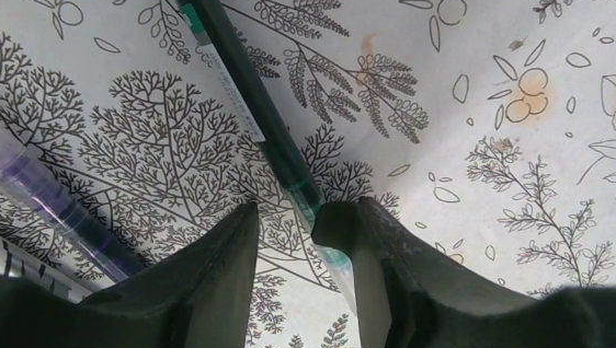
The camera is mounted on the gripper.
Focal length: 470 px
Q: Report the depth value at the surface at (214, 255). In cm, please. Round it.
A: 9cm
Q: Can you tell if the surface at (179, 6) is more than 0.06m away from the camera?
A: yes
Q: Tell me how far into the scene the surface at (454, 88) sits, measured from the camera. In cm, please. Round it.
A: 14cm
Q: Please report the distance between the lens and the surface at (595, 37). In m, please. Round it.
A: 0.13m
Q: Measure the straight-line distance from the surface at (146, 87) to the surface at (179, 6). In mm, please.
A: 26mm
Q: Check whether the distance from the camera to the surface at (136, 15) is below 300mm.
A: yes
